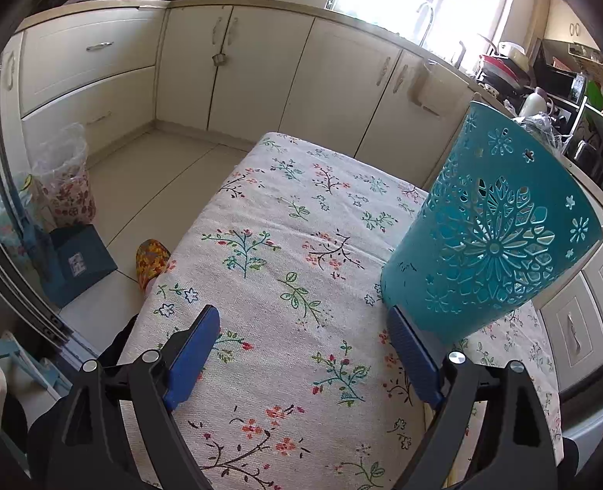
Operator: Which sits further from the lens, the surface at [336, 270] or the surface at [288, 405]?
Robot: the surface at [336, 270]
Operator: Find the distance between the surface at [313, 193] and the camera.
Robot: 25.0 cm
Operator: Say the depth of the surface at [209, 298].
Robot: 13.6 cm
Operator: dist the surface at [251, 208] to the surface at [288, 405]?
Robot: 15.6 cm
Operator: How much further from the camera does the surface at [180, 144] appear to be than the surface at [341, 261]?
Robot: 83.1 cm
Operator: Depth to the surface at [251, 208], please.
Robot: 20.2 cm
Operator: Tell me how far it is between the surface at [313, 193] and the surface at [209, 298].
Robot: 15.9 cm
